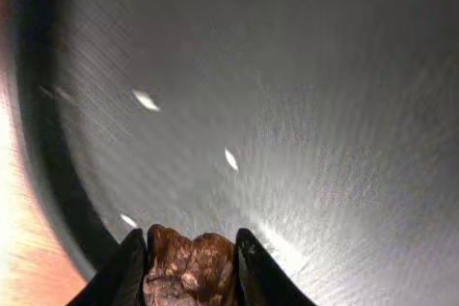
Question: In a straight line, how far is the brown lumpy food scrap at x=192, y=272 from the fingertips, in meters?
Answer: 0.014 m

